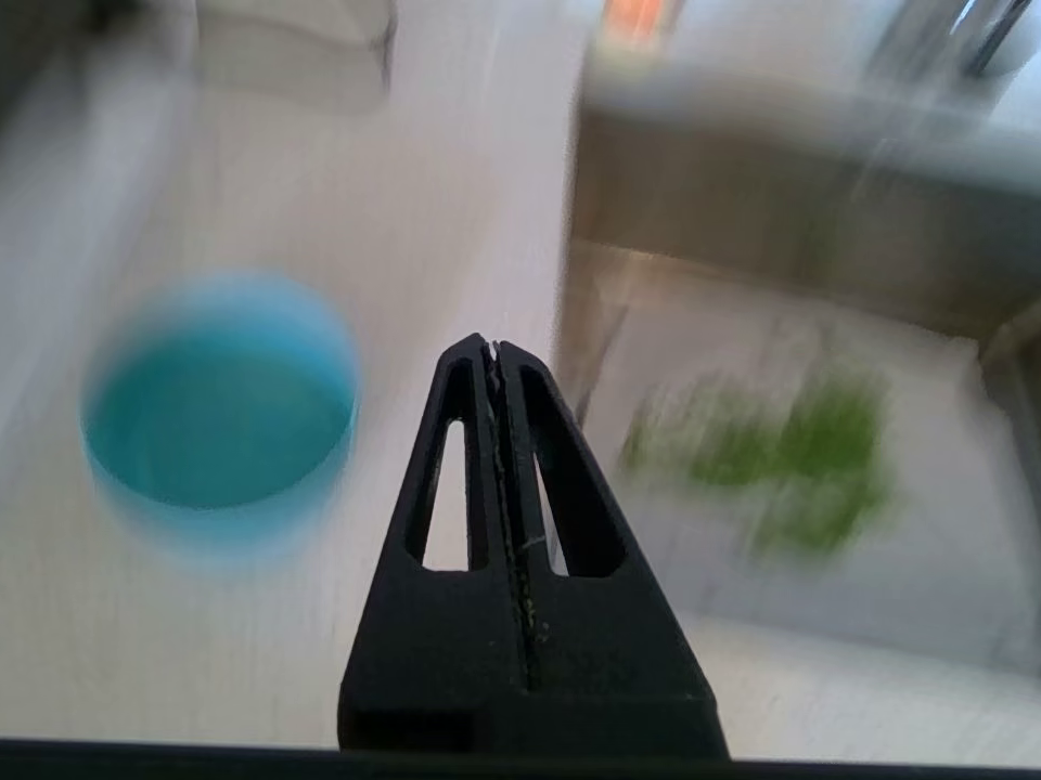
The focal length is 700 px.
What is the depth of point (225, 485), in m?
0.314
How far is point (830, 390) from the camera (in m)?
0.631
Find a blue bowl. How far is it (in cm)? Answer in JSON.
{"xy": [222, 386], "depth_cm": 33.0}
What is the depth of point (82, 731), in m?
0.279
